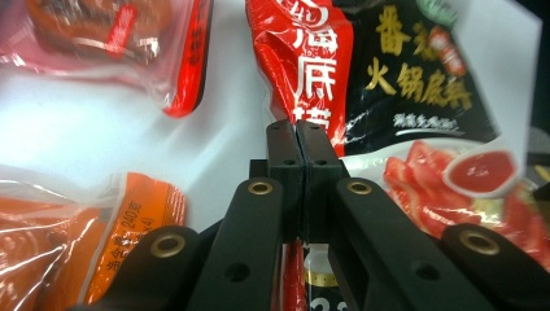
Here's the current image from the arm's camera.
**What is the depth value of the spot at (405,230), in millimeters?**
About 59 mm from the camera.

**Between the spot at (116,205) and the spot at (130,99), which is further from where the shot was taken?**
The spot at (130,99).

**In this picture, how far from the camera is the spot at (60,267), in millimeters?**
The camera is 84 mm from the spot at (60,267).

**Depth estimate for the spot at (138,106), please. Report lengths in millimeters.**
The camera is 130 mm from the spot at (138,106).

**How far is the spot at (405,230) from the spot at (116,205), in millimeters?**
Around 93 mm, point to point.

